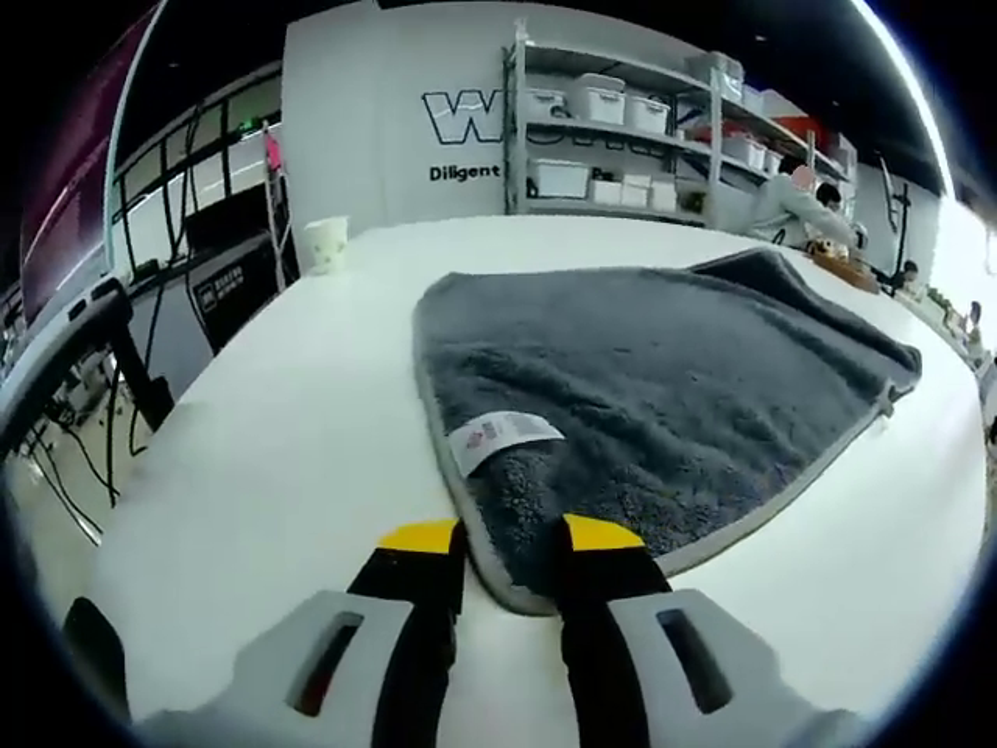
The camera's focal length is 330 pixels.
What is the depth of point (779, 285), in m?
0.31
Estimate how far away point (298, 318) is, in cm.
31.5
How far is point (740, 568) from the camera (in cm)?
9.4
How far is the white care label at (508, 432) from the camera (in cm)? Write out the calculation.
Actual size: about 5.0 cm
Edges: (453, 455), (544, 418)
Apparent size = sqrt((544 - 453)^2 + (455 - 418)^2) = 98 px
Depth = focal length * actual size / apparent size = 330 * 5.0 / 98 = 16.8 cm
